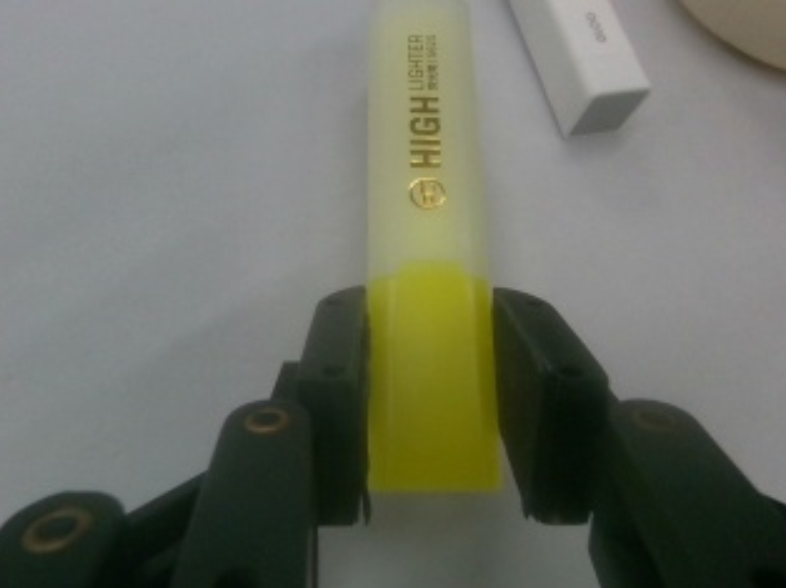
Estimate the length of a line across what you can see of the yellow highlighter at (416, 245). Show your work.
Real size: about 2.0 cm
Opposite edges: (370, 248), (485, 243)
Size in the image = sqrt((485 - 370)^2 + (248 - 243)^2) = 115 px
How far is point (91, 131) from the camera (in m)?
0.142
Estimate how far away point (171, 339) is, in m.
0.125
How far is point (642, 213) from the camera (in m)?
0.151
